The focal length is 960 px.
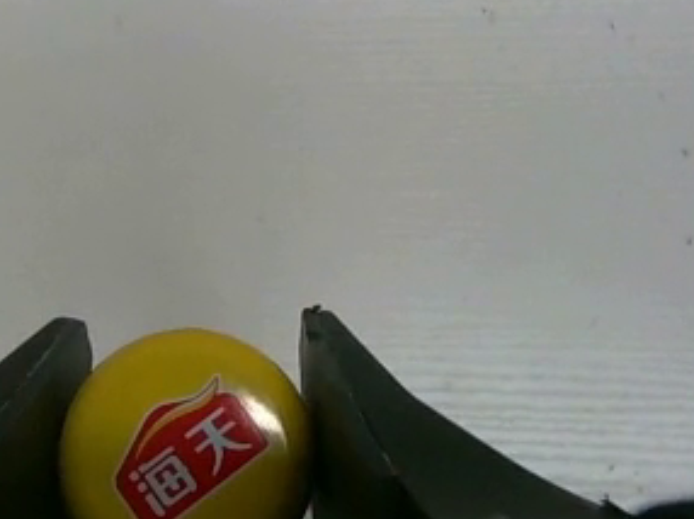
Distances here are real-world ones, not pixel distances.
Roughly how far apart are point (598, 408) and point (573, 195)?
7.2cm

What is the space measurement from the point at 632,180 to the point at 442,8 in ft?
0.30

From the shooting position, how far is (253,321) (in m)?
0.32

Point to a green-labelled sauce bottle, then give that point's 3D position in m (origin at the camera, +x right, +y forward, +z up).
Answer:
(185,459), at (-0.020, 0.115, -0.024)

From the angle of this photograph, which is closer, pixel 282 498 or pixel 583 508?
pixel 583 508

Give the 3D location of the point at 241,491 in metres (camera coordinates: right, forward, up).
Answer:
(-0.013, 0.115, -0.028)

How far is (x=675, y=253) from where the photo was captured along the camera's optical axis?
33.5 cm

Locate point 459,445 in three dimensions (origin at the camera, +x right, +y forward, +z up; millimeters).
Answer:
(11, 95, -18)

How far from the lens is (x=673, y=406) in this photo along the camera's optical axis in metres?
0.32

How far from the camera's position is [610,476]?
313 mm

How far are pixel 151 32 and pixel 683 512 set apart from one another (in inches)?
12.98

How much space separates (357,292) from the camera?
0.32 metres

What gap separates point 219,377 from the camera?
0.392 feet

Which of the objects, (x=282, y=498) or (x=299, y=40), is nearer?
(x=282, y=498)

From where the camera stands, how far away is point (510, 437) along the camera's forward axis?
1.029 feet

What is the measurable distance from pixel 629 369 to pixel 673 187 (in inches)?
2.60

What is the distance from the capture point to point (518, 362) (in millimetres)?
320

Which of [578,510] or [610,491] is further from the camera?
[610,491]
